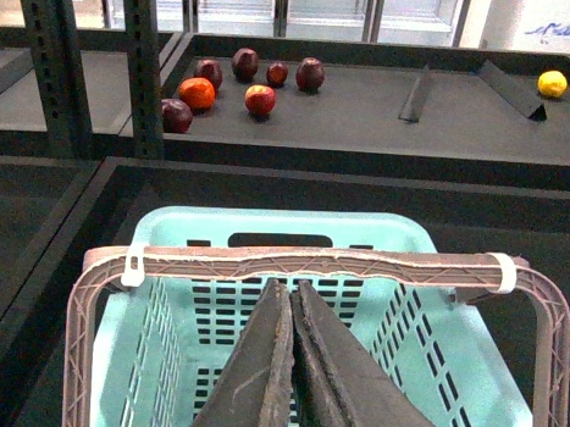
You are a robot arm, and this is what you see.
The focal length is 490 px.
Find the basket. Give the pixel, then the depth in centimetres. (217, 227), 49 centimetres
How far does the spot at (272, 223) lie from the point of view of this shot? Answer in centimetres. A rough figure will do. 49 centimetres
